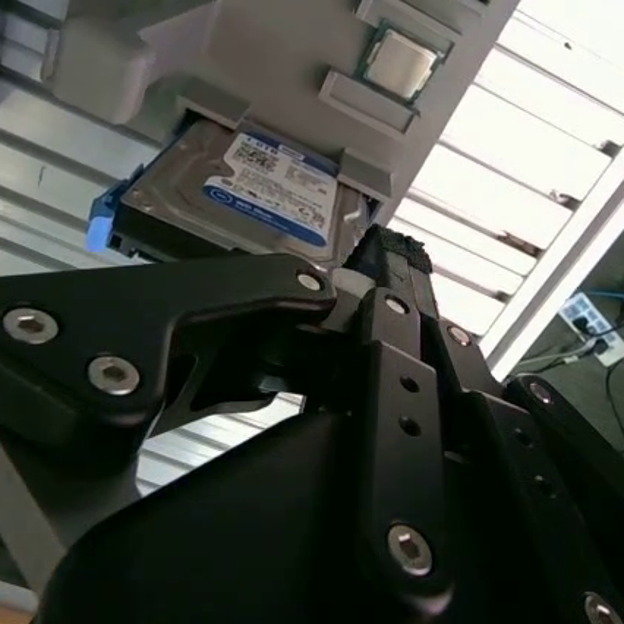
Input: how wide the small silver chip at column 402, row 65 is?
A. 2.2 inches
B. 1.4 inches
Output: B
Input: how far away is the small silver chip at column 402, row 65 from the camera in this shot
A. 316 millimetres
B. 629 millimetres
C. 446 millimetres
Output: A
